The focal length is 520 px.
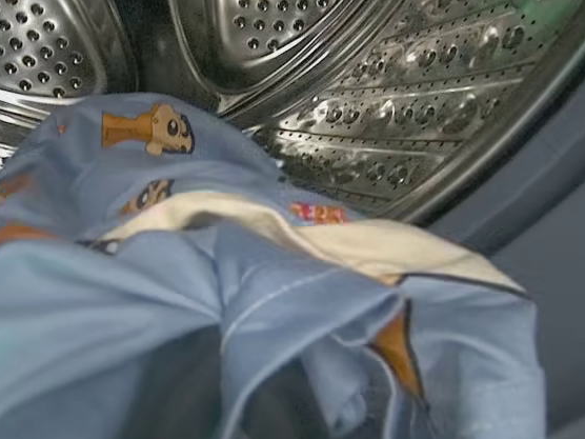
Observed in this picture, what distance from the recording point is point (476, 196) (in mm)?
166

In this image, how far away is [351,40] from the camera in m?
0.426

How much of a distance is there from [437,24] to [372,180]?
12.0 cm

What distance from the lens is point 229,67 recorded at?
433mm

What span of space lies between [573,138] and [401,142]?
0.679ft

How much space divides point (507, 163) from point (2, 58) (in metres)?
0.394

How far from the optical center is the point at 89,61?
40.9 cm

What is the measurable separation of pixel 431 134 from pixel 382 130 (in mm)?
44

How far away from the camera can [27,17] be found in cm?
37.6

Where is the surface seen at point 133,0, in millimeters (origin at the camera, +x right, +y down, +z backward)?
(-122, -168, -379)

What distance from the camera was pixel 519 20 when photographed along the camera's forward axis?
304mm

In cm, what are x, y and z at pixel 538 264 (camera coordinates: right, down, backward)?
(6.4, 1.2, -14.3)

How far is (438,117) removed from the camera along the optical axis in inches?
13.18

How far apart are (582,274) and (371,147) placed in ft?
0.795

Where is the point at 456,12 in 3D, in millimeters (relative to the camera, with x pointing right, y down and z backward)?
(109, -138, -350)

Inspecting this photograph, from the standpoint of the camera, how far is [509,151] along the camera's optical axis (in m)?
0.159

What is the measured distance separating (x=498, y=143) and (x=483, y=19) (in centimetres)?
19.9

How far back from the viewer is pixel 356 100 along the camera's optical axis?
40.0cm
